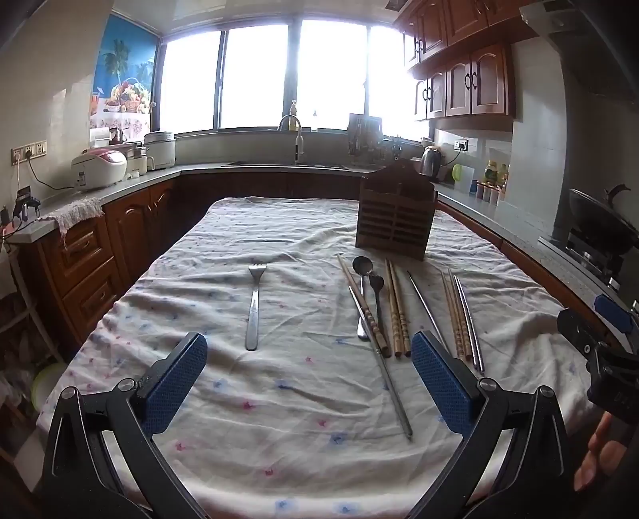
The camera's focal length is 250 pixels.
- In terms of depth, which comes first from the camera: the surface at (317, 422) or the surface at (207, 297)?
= surface at (317, 422)
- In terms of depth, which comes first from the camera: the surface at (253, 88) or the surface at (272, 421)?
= surface at (272, 421)
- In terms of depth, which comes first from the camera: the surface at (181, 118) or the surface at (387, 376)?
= surface at (387, 376)
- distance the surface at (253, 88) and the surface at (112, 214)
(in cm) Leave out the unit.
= 167.9
